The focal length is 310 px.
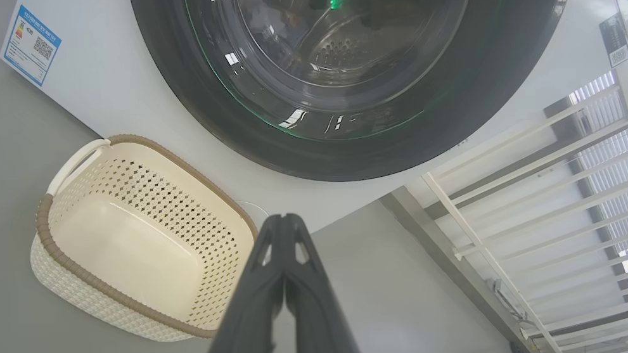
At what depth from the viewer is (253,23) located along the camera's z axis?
402 millimetres

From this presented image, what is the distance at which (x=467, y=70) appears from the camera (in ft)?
1.183

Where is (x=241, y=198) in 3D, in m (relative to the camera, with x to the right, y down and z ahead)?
(-0.135, 0.042, 0.559)

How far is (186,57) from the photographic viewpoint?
0.371 metres

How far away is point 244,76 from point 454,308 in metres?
1.564

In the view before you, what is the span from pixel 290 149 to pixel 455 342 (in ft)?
4.296

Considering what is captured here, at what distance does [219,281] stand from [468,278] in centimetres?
163.3

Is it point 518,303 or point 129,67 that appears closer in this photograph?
point 129,67

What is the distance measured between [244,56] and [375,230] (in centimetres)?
101.8

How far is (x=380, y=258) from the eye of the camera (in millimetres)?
1174

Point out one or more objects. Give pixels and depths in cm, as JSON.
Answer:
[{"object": "basket", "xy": [95, 301], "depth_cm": 31.9}, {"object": "white railing", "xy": [551, 199], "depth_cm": 159.6}]

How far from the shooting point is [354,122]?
1.382 feet

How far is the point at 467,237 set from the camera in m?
1.781

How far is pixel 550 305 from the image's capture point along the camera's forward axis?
2012 mm

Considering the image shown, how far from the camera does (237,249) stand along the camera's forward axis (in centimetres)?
51.7

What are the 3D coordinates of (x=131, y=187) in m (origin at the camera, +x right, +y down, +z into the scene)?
(-0.296, 0.020, 0.476)

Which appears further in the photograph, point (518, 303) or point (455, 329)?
point (518, 303)

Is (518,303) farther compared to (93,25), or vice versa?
(518,303)
